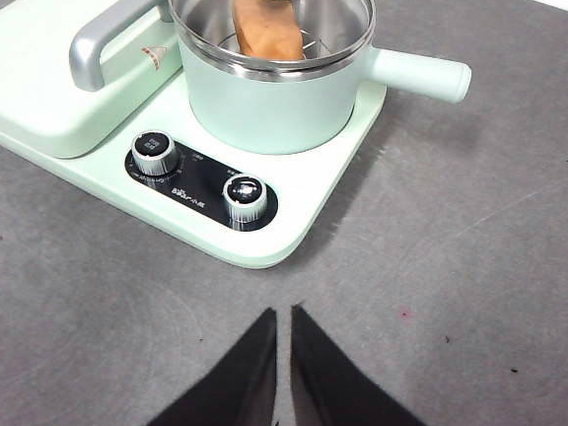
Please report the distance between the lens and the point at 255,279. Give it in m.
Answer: 0.373 meters.
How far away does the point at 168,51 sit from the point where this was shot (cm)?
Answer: 40.3 centimeters.
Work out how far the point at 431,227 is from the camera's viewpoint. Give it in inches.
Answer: 16.2 inches.
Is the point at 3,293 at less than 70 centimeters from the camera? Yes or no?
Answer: Yes.
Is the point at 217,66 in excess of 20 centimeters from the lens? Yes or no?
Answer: Yes.
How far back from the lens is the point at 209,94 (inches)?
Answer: 13.7 inches.
